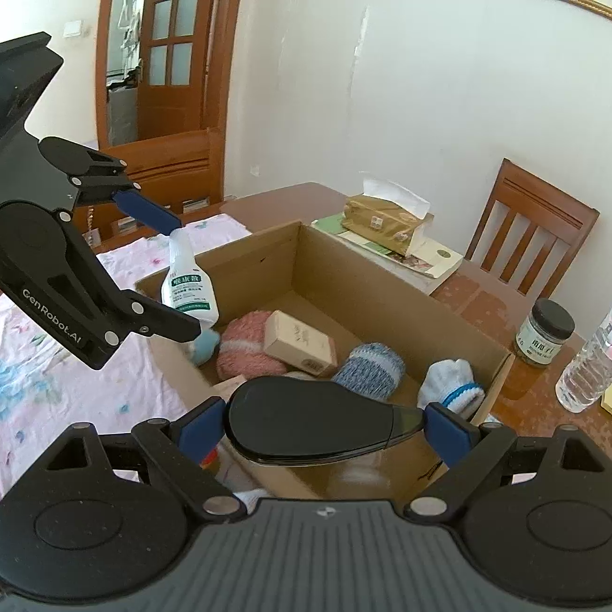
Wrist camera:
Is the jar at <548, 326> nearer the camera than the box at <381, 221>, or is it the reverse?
jar
